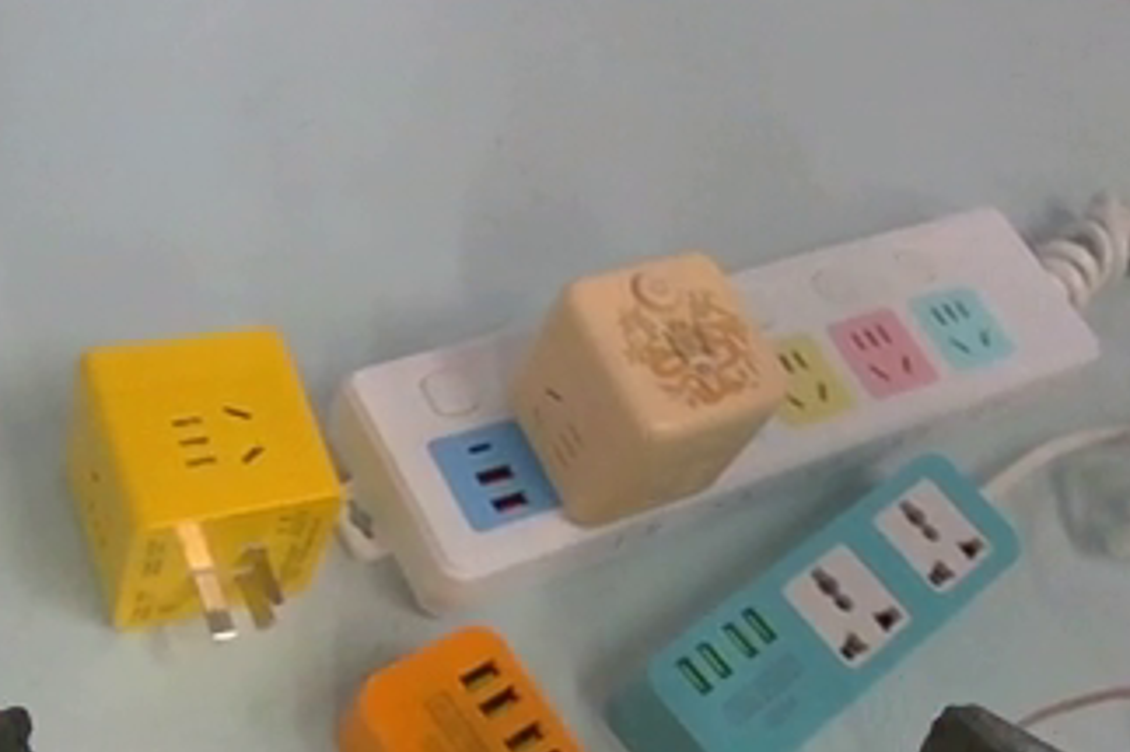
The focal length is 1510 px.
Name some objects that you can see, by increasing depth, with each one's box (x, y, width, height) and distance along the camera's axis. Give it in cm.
- yellow plug adapter: [66, 329, 277, 311], 39.7 cm
- yellow plug adapter: [511, 252, 276, 276], 41.9 cm
- white power strip: [329, 210, 770, 406], 54.4 cm

